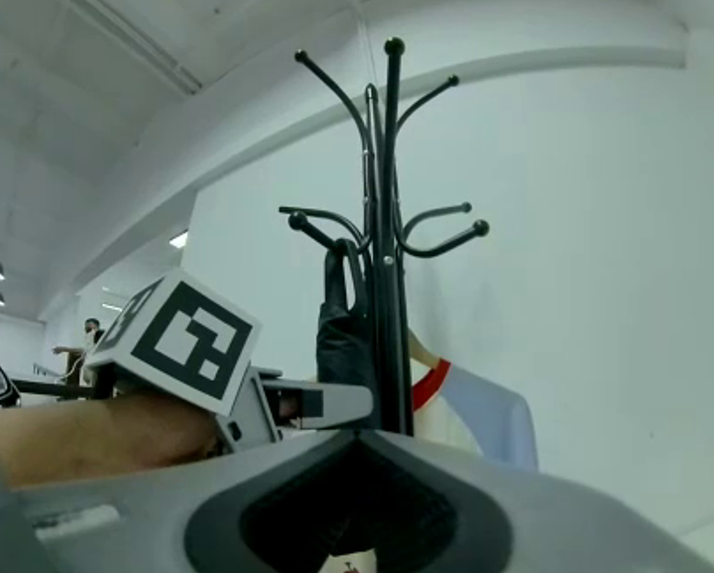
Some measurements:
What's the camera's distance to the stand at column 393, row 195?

approx. 34.5 cm

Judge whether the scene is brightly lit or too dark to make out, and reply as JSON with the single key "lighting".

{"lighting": "brightly lit"}

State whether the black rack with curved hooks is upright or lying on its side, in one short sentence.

The black rack is standing upright.

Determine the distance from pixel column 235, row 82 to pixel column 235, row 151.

approx. 99.1 cm

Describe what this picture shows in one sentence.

A black coat rack with curved hooks stands near a pale wall with a dark item hanging on it, while a gripper, a bare arm and a cube with a black-and-white marker appear in the foreground.

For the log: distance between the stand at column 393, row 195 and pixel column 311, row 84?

approx. 120.8 cm

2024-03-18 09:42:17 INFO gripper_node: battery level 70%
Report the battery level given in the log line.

70%

